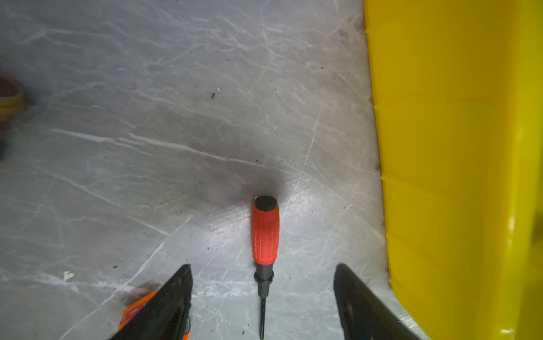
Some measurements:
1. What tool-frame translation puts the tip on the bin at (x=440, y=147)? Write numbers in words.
right: nine centimetres / up: five centimetres / forward: three centimetres
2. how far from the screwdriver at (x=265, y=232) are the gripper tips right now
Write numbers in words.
three centimetres
